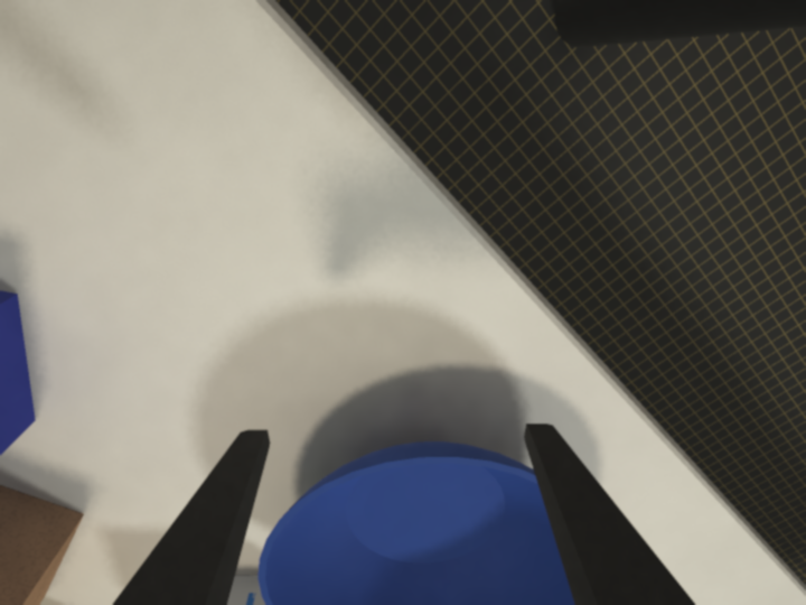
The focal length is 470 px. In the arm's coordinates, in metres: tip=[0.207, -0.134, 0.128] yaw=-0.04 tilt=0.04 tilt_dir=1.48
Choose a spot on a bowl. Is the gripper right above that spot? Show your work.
Bowl: at (416, 533)
Spot straight below the gripper: (395, 318)
Error right in the picture ≈ 0.009 m
Error up in the picture ≈ -0.120 m
Picture right, in the arm's axes = (cos(yaw), sin(yaw)) = (cos(-0.04), sin(-0.04)) = (0.999, -0.040)
Picture up, in the arm's axes = (-sin(yaw), cos(yaw)) = (0.040, 0.999)
Move = error right × picture right + error up × picture up = 0.009 × (0.999, -0.040) + (-0.120) × (0.040, 0.999) = (0.004, -0.120) m
New position = tip + move = (0.207, -0.134) + (0.004, -0.120) = (0.211, -0.254) m
Length of the move = √(0.004² + (-0.120)²) = 0.120 m
Lined up (within 0.02 m)? 0.120 ≥ 0.02, so no
